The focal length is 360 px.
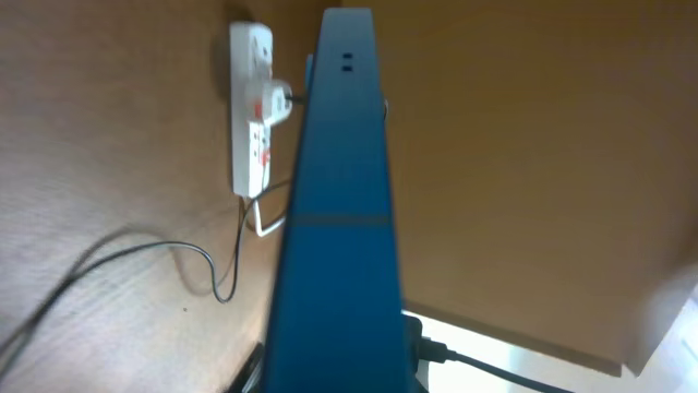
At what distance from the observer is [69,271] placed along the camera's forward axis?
0.845ft

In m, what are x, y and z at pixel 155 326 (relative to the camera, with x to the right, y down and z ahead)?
(-0.202, 0.135, 0.365)

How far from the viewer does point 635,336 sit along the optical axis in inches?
30.62

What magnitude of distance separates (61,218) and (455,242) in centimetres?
74.1

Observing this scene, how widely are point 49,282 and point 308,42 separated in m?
0.499

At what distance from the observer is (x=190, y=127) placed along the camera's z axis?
0.355 m

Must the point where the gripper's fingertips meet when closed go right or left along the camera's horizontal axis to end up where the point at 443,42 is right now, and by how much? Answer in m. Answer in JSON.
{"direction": "right", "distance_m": 0.185}

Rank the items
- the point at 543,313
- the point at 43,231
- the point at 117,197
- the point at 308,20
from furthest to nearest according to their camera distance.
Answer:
1. the point at 543,313
2. the point at 308,20
3. the point at 117,197
4. the point at 43,231

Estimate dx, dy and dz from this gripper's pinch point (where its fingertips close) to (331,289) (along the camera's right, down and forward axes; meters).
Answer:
(-0.002, -0.020, -0.044)

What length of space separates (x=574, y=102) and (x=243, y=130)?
1.987 feet

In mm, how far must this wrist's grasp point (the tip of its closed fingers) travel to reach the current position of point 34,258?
248

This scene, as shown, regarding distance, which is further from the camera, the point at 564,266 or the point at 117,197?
the point at 564,266

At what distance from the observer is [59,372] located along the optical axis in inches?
10.53

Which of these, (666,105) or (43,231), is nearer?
(43,231)

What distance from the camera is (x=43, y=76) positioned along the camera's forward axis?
21.6cm

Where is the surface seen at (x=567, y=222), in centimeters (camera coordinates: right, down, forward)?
(45.7, 5.2, 73.6)

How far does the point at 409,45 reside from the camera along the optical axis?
0.713 metres

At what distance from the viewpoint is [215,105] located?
1.271ft

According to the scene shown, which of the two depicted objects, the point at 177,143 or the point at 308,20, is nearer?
the point at 177,143

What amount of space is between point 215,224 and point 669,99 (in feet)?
2.560

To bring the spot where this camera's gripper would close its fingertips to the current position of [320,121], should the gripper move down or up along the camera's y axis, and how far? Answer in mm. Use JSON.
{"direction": "up", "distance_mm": 50}

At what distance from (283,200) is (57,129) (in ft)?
1.340

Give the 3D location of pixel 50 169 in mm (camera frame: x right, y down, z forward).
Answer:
(-197, -18, 231)

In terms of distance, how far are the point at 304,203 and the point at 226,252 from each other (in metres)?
0.448

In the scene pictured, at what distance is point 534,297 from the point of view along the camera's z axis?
0.818 m

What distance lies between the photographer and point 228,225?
0.467 metres

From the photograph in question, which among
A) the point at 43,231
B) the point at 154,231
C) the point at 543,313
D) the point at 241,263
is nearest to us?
the point at 43,231
